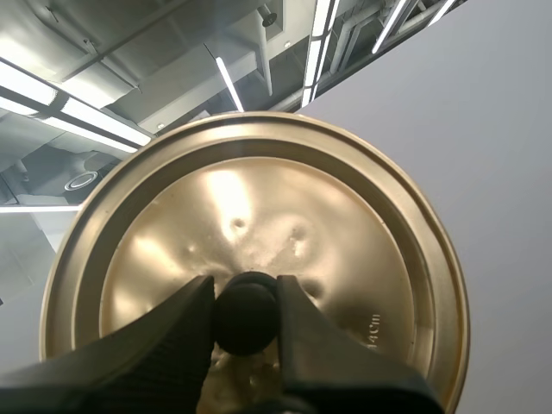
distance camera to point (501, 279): 0.4 meters
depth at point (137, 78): 2.3 meters
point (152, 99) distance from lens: 2.6 meters
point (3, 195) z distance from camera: 2.5 meters
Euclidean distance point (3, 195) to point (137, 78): 1.4 meters
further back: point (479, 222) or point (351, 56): point (351, 56)
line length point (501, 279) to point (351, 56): 3.4 meters
